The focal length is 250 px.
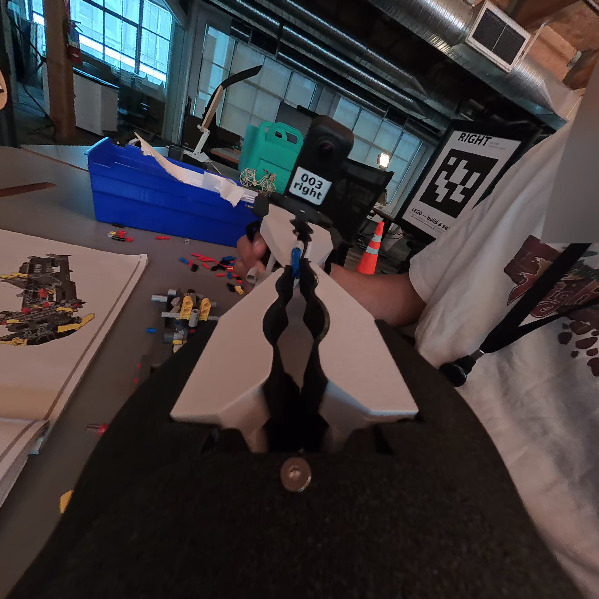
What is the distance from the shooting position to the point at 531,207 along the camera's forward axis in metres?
0.32

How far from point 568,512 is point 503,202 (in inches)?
14.05

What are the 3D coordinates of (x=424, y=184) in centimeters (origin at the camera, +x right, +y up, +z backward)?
(38.4, 35.6, -77.5)

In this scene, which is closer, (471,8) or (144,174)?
(144,174)

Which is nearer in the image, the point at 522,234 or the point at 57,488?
the point at 57,488

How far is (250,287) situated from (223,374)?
0.646 ft

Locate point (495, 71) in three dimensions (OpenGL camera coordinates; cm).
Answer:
(233.5, 271.4, -299.2)

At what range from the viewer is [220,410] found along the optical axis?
65mm

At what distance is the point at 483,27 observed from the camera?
2.63 metres

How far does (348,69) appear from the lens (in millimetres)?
4879

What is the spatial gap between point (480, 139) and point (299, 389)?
77.9 cm

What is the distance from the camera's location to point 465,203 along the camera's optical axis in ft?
2.16

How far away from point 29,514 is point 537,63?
5.01m

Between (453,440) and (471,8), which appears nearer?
(453,440)

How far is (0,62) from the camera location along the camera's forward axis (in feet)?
1.60

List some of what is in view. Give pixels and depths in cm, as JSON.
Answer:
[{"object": "blue bin", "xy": [155, 194], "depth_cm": 42.0}, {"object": "small blue pin", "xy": [295, 259], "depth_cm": 14.6}]

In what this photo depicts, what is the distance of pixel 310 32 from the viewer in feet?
14.18

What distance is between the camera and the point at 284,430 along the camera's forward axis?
0.708 feet
